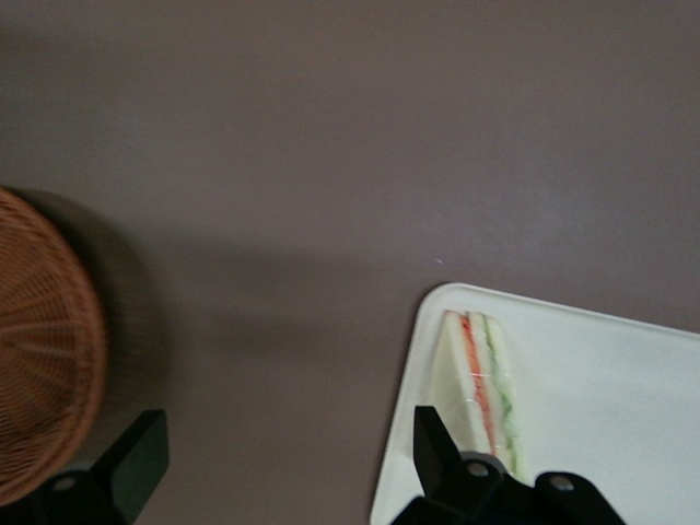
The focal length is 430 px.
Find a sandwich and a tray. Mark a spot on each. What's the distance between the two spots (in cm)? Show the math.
Sandwich: pixel (482, 371), depth ≈ 36.5 cm
Tray: pixel (613, 371), depth ≈ 37.9 cm
Gap in the image plane ≈ 12.2 cm
Depth gap = 37.9 - 36.5 = 1.4 cm
Distance = sqrt(gap in the image plane^2 + depth gap^2) = sqrt(12.2^2 + 1.4^2) = 12.3 cm
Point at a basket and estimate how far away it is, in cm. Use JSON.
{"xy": [45, 360], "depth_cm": 38.5}
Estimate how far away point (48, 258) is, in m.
0.339
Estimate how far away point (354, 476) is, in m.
0.403
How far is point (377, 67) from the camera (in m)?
0.374
